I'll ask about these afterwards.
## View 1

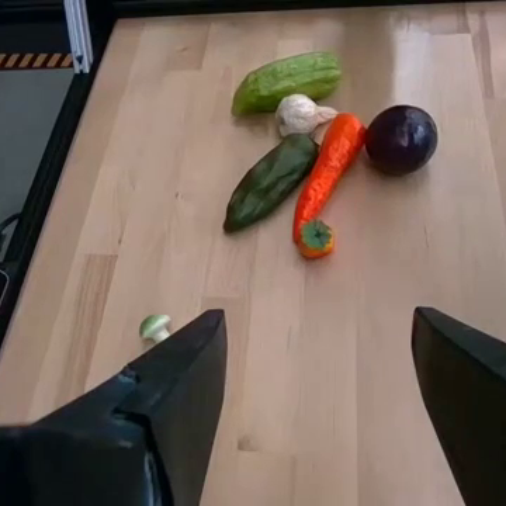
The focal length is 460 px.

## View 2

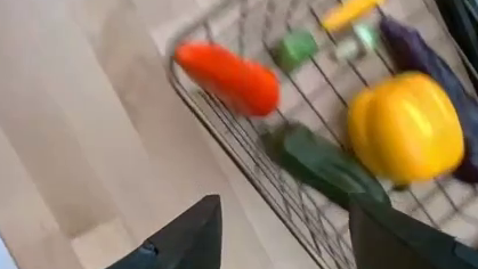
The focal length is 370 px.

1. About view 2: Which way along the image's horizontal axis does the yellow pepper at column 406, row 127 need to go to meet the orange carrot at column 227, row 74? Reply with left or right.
Left
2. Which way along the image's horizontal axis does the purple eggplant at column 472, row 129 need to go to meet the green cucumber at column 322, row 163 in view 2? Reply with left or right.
Left
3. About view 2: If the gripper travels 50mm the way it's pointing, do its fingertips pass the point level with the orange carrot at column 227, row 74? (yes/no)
No
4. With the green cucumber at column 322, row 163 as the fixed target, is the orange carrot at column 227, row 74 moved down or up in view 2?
Down
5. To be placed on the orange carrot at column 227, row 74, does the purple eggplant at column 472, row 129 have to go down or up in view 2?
Up
